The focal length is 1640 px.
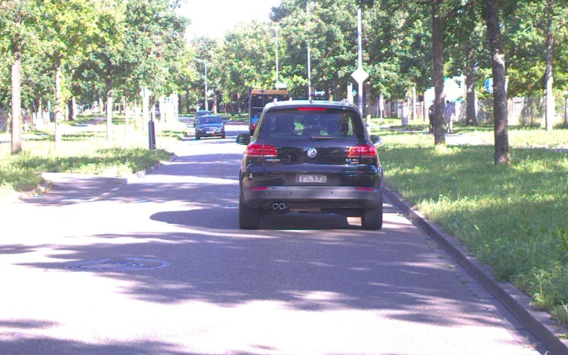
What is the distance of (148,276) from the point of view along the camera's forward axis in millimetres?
15275

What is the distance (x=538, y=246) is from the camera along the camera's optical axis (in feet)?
50.7

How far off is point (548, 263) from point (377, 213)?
719 centimetres

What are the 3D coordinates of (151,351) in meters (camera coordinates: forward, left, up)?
(10.60, 0.85, -1.11)

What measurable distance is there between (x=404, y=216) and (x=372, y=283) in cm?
922

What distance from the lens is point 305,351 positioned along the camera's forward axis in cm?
1063

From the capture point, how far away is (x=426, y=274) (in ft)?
50.5

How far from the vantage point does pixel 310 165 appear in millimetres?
19895

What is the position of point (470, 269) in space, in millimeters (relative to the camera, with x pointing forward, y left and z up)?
(16038, -1834, -896)

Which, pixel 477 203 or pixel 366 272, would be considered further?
pixel 477 203

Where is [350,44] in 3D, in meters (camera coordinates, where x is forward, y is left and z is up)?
(75.48, -3.09, 6.12)

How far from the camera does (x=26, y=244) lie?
20.1 meters

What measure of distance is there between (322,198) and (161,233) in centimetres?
215

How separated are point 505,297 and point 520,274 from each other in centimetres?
24

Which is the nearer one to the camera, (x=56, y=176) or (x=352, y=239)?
(x=352, y=239)

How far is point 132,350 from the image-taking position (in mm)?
10757

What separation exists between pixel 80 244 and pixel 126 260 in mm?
2823

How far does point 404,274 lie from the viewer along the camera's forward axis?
15431 mm

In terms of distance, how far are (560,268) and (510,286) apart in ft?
2.56

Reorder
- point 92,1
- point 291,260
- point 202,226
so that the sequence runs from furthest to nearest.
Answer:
point 92,1 → point 202,226 → point 291,260

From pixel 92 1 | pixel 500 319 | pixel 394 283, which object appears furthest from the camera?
pixel 92 1

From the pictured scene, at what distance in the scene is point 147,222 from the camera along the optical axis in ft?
74.8

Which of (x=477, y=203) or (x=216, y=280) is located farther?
(x=477, y=203)
